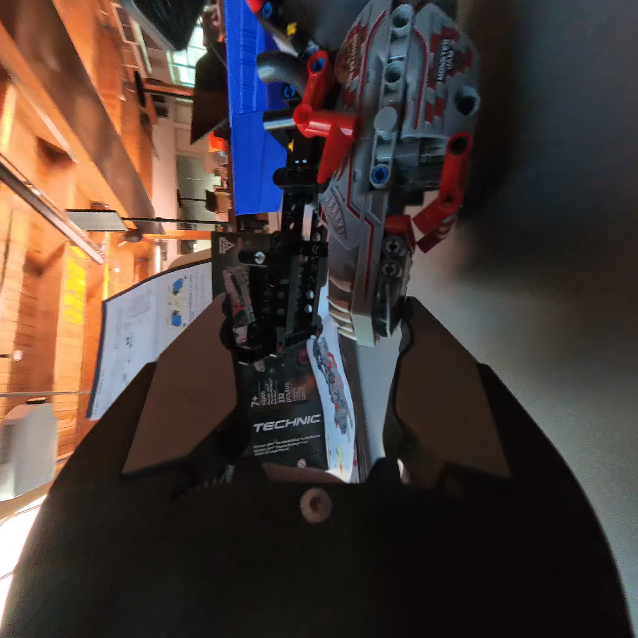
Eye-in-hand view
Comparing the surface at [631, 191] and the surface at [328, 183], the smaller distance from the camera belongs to the surface at [631, 191].
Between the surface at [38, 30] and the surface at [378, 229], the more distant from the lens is the surface at [38, 30].
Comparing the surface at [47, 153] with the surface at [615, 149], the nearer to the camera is the surface at [615, 149].
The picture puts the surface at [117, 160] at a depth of 4.61 m.
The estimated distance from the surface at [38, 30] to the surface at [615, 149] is 5.42 m.
